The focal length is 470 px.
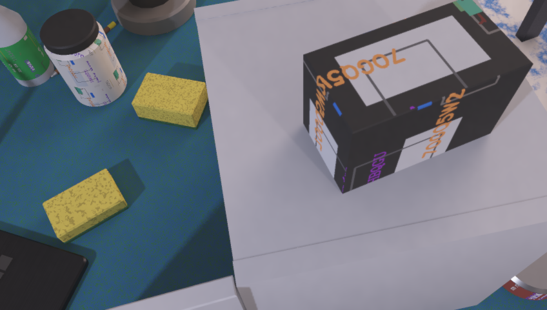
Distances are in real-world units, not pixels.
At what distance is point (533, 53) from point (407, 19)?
5.232ft

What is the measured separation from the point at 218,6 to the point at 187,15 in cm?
37.1

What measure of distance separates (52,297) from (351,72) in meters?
0.453

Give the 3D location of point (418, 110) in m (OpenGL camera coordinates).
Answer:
(0.082, 0.025, -0.265)

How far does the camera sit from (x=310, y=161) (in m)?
0.335

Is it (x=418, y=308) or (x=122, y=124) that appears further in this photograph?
(x=122, y=124)

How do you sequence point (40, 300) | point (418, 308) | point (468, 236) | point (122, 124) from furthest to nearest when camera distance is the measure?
point (122, 124) > point (40, 300) > point (418, 308) > point (468, 236)

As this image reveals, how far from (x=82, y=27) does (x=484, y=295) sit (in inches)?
22.54

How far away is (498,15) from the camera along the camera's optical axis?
68.50 inches

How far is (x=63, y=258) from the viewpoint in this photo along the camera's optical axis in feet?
1.852

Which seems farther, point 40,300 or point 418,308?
point 40,300

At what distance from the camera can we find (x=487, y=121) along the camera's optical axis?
31.8cm

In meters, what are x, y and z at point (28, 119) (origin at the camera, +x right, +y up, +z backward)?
(-0.361, 0.052, -0.691)

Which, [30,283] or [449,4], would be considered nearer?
[449,4]

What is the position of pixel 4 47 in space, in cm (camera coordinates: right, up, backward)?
(-37.4, 14.9, -65.1)

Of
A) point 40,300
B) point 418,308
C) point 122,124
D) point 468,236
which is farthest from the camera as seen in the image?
point 122,124

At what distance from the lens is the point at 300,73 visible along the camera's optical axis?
378mm

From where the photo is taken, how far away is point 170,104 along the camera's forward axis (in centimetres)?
64.3

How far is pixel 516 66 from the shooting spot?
0.274 m

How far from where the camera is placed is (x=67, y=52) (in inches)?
23.54

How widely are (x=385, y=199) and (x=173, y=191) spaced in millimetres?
365

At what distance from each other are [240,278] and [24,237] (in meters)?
0.411

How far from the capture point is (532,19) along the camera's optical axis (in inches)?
62.13
